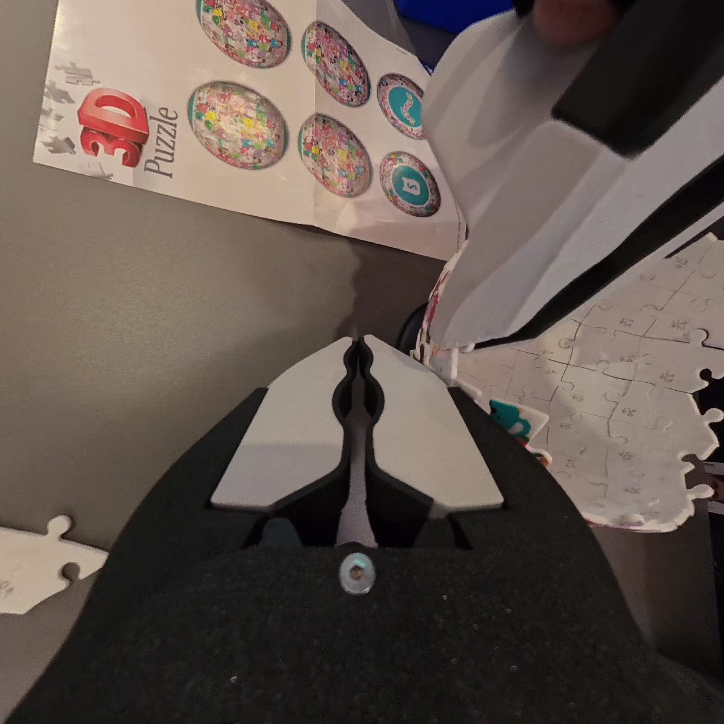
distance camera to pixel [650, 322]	14.7 cm
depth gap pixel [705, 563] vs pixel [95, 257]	16.9 cm
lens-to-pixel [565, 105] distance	4.4 cm
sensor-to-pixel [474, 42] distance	6.5 cm
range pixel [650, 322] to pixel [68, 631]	26.4 cm
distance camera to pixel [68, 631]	9.9 cm
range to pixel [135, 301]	12.1 cm
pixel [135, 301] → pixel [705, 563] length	49.4 cm
